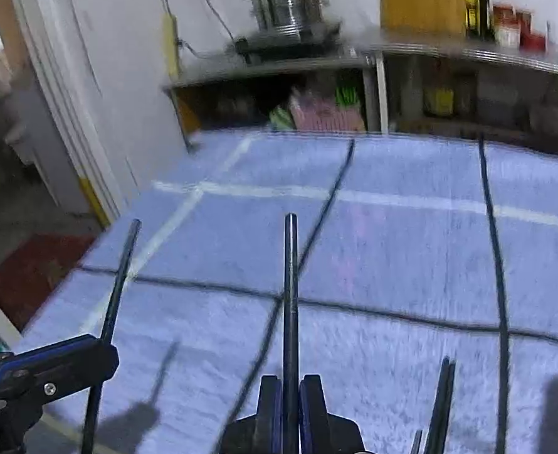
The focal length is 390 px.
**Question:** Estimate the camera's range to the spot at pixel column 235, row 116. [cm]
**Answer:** Estimated at 139.6 centimetres.

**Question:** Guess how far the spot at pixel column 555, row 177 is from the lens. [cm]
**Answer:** Somewhere near 36.1 centimetres.

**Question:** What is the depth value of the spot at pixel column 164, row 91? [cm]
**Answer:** It's about 128.7 centimetres away.

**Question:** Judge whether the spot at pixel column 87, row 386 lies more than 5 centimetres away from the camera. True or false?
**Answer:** true

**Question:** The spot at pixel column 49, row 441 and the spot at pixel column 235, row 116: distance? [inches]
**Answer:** Estimated: 51.5 inches.

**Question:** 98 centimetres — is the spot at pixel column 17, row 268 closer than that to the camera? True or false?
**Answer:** false

